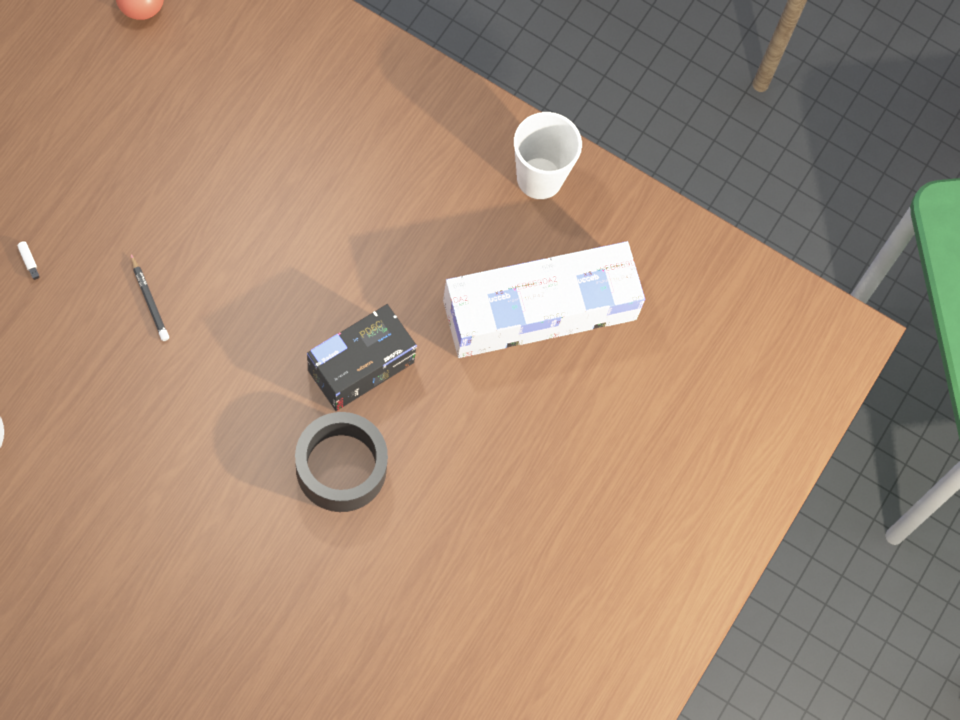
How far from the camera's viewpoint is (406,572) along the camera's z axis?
218.9cm

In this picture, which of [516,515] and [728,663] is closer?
[516,515]

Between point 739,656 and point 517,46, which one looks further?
point 517,46

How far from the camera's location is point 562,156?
7.647 feet

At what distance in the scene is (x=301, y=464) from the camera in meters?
2.171

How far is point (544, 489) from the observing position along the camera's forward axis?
7.319 ft

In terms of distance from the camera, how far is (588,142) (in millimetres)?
2375

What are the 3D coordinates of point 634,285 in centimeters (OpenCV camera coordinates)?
(17.3, -8.3, 224.6)

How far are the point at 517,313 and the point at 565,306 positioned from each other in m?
0.054

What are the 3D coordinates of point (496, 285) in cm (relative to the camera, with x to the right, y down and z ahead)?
(1.8, -8.3, 223.5)

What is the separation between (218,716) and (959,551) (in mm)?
1481

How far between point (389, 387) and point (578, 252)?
261 mm

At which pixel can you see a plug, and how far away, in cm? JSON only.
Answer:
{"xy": [28, 260], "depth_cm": 226.6}

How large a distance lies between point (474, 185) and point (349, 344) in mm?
271

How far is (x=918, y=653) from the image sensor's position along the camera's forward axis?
3121 mm

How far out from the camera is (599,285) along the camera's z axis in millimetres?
2243

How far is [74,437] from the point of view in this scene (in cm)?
221.3

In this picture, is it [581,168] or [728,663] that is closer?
[581,168]
